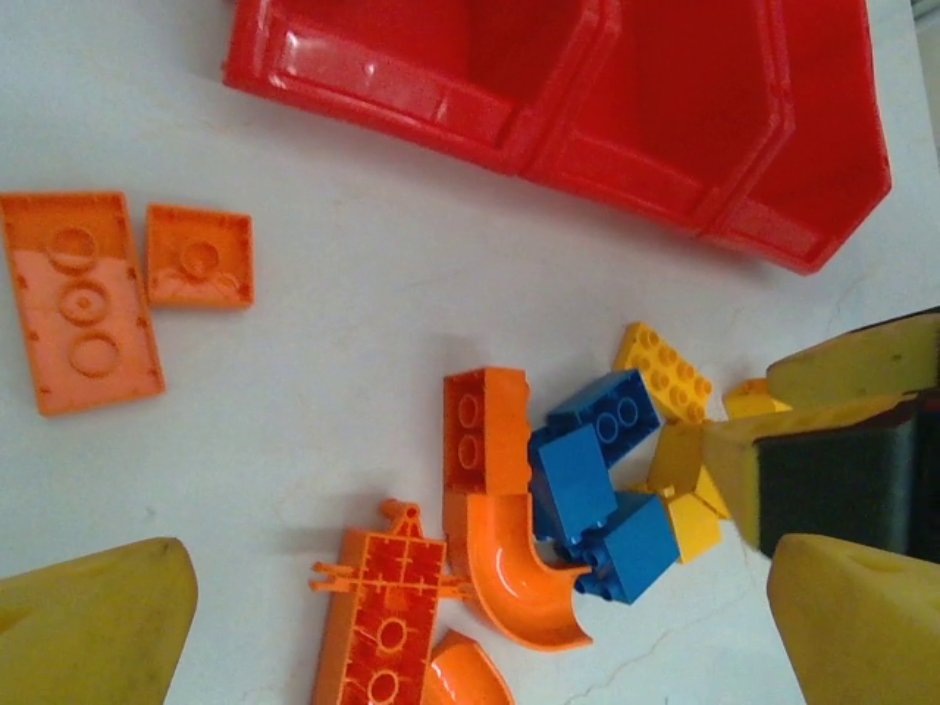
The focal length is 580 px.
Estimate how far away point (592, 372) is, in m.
0.291
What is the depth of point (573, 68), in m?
0.221
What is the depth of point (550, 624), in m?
0.242
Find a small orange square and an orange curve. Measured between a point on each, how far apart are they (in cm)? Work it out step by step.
Small orange square: at (197, 248), depth ≈ 19.0 cm
Orange curve: at (523, 595), depth ≈ 23.5 cm
Offset in the image plane ≈ 17.4 cm
Depth offset = 23.5 − 19.0 = 4.5 cm
Distance = √(offset in the image plane² + depth offset²) = √(17.4² + 4.5²) = 18.0 cm
